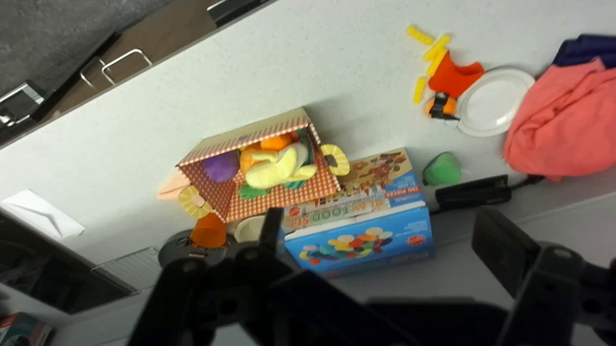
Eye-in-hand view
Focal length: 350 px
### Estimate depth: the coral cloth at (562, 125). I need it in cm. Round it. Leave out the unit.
68

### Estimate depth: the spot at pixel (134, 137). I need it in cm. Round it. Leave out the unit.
72

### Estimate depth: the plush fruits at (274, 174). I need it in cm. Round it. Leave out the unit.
61

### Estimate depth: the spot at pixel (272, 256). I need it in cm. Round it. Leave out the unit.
12

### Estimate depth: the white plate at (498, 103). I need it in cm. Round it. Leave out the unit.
69

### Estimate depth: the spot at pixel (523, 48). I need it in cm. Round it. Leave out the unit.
63

